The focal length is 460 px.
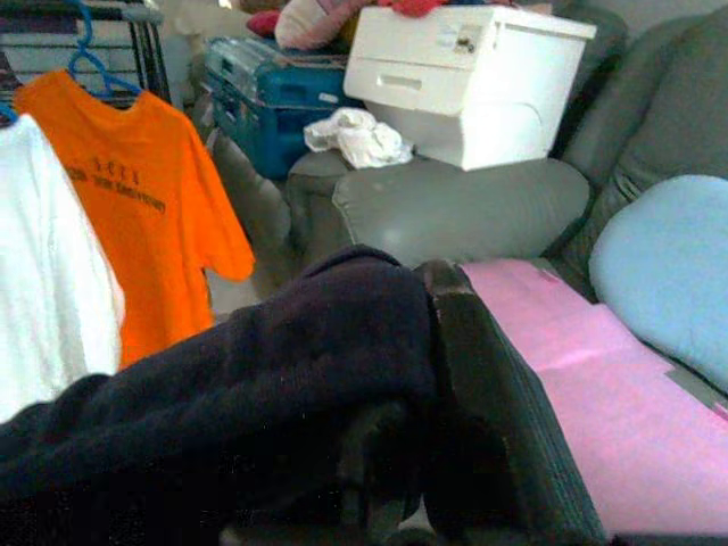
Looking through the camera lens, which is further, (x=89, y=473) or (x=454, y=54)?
(x=454, y=54)

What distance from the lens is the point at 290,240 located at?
3.660 ft

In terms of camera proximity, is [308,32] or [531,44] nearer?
[531,44]

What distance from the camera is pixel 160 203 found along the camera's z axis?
74.6 centimetres

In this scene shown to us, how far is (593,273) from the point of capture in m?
0.87

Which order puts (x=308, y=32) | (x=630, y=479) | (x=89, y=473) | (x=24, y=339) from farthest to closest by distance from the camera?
(x=308, y=32) > (x=24, y=339) > (x=630, y=479) > (x=89, y=473)

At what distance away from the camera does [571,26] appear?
35.54 inches

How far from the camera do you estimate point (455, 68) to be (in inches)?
32.31

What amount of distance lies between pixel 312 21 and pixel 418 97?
458 mm

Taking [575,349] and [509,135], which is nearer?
[575,349]

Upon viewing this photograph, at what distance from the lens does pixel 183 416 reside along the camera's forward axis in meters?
0.07

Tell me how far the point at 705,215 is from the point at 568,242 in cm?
29.0

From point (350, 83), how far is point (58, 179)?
62.5 cm

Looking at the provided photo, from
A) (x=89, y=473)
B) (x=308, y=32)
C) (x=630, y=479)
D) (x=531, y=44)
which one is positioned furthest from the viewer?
(x=308, y=32)

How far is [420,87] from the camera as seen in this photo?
2.888 feet

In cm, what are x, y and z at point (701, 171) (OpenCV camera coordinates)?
(60.9, -17.7, 83.0)

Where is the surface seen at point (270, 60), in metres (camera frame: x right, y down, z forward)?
(-0.209, -0.468, 1.034)

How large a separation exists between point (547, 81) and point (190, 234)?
0.77 metres

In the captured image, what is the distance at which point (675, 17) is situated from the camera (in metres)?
0.98

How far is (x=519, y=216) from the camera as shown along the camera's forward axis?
0.93m

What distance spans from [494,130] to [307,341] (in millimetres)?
935

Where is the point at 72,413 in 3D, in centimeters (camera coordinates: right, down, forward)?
(-5.4, 2.7, 8.5)

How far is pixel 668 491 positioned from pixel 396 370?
636mm
